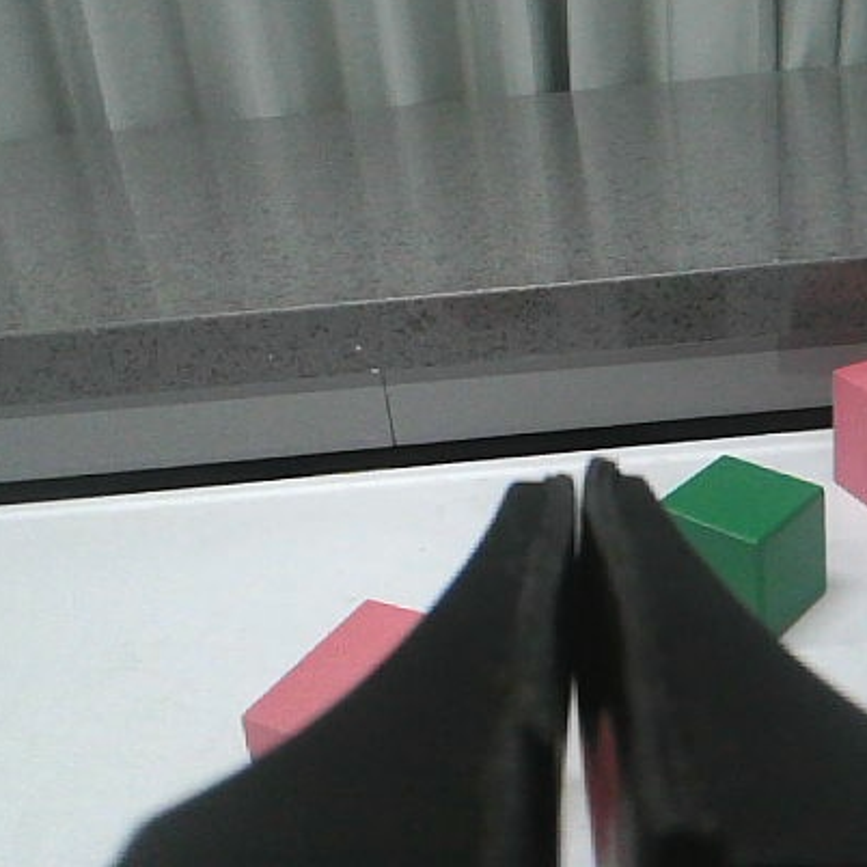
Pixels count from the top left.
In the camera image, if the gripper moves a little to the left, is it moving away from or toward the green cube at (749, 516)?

away from

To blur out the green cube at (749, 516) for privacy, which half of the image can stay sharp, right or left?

left

